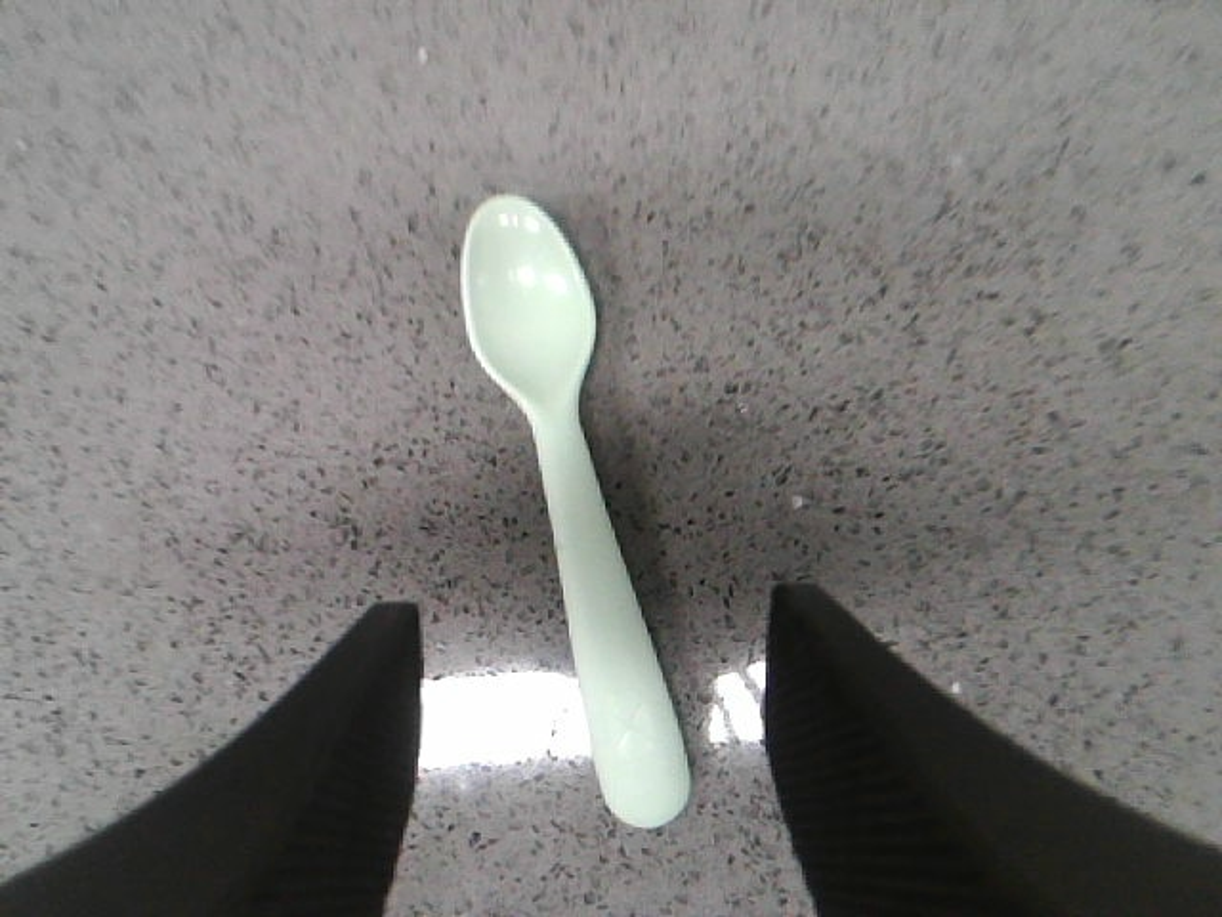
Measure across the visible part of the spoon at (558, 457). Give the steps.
Actual size: about 15.6 cm
Endpoints: (505, 195), (634, 826)
Size in the image = sqrt((634 - 505)^2 + (826 - 195)^2) = 644 px
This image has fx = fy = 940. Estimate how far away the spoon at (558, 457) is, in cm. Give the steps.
Distance from the camera = focal length * actual size / size in the image = 940 * 15.6 / 644 = 22.8 cm
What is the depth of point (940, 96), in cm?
24.1
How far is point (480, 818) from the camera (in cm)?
22.9
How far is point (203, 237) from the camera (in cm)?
25.1
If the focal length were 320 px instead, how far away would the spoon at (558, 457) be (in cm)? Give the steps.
Distance from the camera = focal length * actual size / size in the image = 320 * 15.6 / 644 = 7.8 cm
